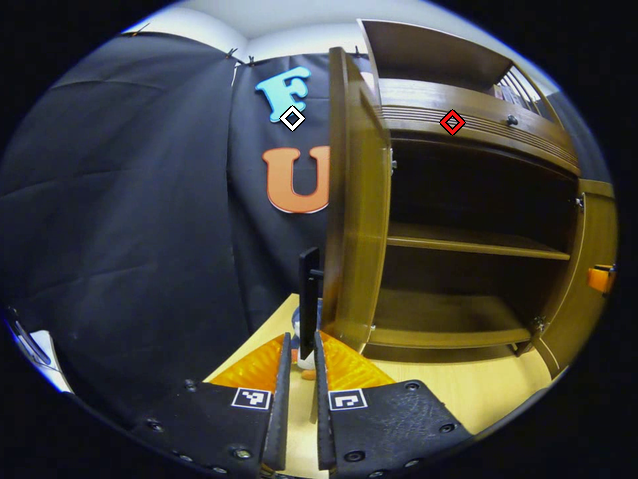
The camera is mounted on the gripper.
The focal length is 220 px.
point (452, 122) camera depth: 264 millimeters
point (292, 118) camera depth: 701 millimeters
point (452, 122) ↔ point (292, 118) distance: 632 millimeters
